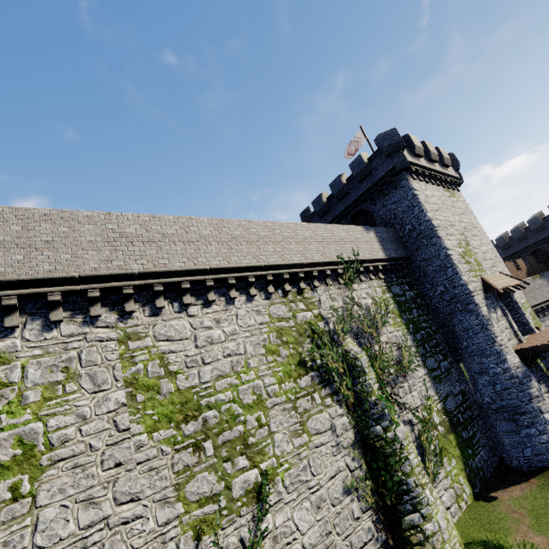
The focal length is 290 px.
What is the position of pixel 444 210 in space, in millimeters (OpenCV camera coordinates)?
(13224, -4974, 22288)

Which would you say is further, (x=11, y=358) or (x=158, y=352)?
(x=158, y=352)

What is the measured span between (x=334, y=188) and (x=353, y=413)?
1873cm

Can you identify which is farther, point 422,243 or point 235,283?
point 422,243

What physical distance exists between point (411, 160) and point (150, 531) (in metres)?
25.1

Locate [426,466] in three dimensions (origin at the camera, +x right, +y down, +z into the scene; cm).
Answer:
(727, 917, 1351)

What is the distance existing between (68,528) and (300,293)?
1122 cm

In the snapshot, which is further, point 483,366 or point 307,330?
point 483,366

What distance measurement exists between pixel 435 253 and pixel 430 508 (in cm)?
1462

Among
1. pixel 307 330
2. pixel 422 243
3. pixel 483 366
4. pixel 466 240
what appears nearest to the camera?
pixel 307 330

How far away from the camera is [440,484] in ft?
45.4

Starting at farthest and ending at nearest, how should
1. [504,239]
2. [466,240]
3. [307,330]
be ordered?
[504,239], [466,240], [307,330]

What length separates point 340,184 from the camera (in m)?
24.8

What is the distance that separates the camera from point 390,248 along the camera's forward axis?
66.9 feet

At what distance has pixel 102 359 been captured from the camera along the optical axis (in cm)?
893

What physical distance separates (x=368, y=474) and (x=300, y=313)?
7311 mm

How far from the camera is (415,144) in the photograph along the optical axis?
22.3 metres

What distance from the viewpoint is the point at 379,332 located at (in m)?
16.4

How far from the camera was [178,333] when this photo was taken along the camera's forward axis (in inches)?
413

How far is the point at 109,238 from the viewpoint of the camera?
10210 millimetres

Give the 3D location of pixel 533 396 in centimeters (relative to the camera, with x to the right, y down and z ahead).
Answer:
(1455, 689, 1589)

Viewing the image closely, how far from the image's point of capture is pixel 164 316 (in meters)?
10.5

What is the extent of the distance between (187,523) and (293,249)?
11.4 metres
